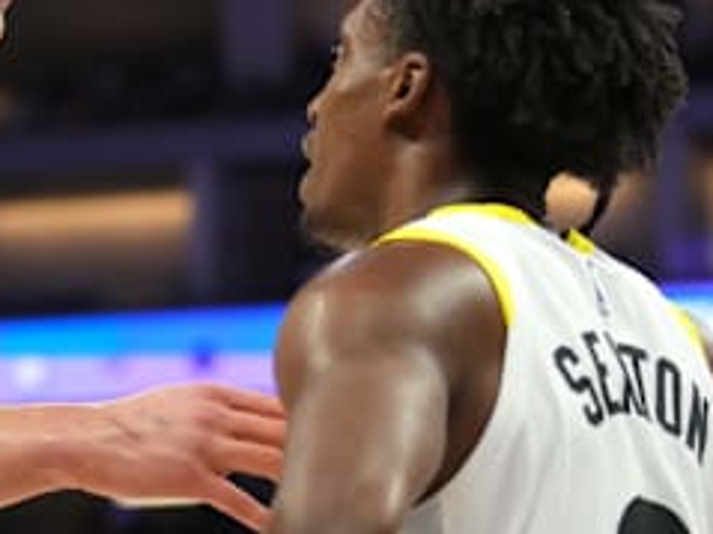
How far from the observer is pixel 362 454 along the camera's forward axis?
3001mm

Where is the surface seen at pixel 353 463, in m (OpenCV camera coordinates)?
(0.00, 0.20, 3.00)

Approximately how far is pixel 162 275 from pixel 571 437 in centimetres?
3385

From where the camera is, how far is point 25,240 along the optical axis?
37352mm

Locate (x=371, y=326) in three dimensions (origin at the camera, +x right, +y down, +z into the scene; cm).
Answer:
(2, 6, 312)

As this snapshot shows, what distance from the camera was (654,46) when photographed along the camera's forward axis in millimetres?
3504

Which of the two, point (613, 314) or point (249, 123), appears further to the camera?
point (249, 123)

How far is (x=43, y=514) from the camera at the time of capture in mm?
35814

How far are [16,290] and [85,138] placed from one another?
2300mm

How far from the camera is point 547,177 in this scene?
3484mm

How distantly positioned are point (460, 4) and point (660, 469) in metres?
0.58

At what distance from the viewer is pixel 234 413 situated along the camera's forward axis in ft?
11.0

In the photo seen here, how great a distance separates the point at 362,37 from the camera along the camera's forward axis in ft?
11.6

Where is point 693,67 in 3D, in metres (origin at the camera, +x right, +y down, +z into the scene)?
(3.76, -2.24, 33.11)

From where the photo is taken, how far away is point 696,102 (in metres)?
33.1

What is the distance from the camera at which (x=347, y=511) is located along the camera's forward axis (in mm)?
2975

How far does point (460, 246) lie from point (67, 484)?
1.84 feet

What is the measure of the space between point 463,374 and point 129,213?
3420cm

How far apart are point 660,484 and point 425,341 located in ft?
1.34

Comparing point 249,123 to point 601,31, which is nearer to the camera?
point 601,31
